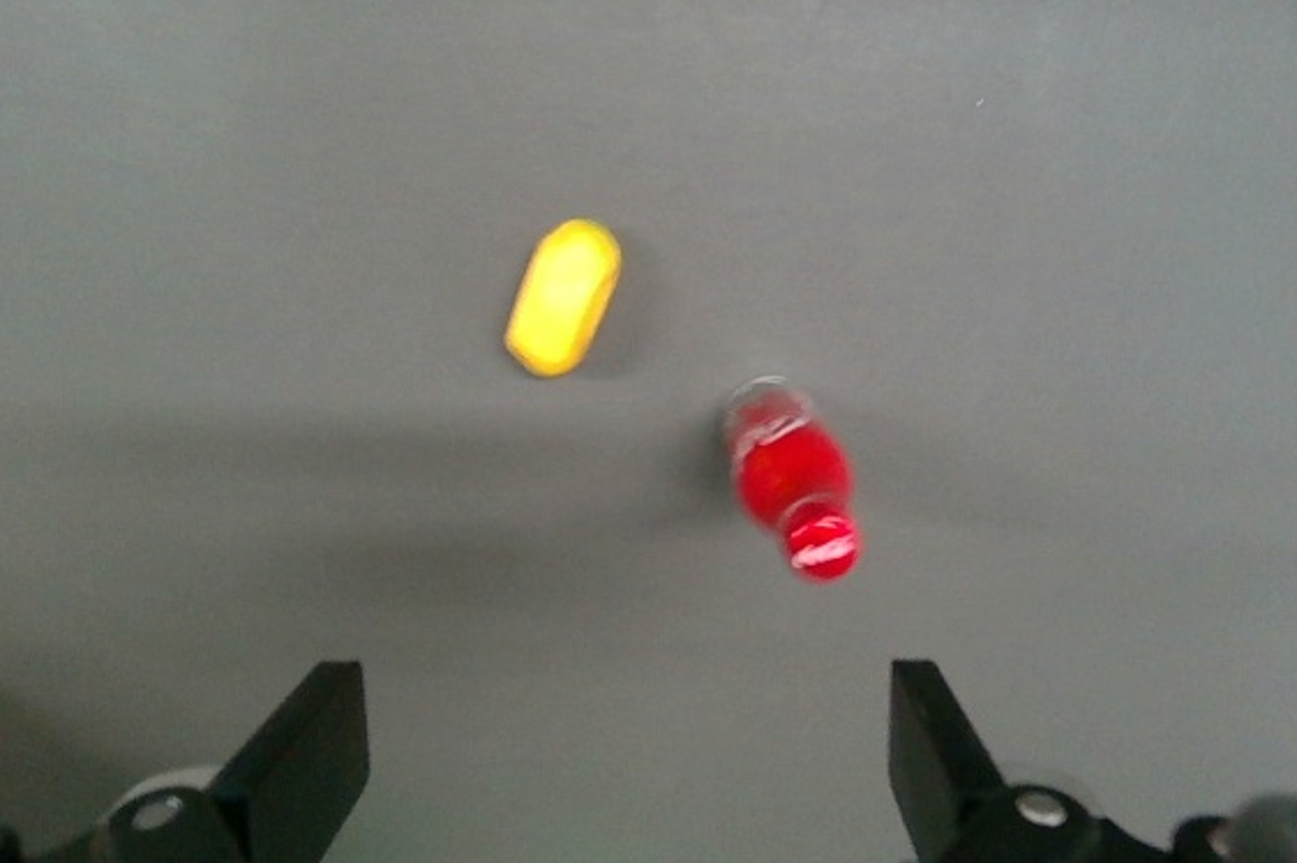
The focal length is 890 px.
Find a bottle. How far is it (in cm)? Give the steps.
Pixel: (792, 474)
Edge pixels: (748, 511), (840, 448)
Span in the image = √((840 - 748)² + (511 - 448)²) = 112 px
Real span ≈ 4.9 cm
Depth = focal length · real span / span in the image = 890 · 4.9 / 112 = 38.9 cm
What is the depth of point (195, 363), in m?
0.481
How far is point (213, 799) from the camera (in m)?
0.105
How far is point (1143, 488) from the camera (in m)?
0.523
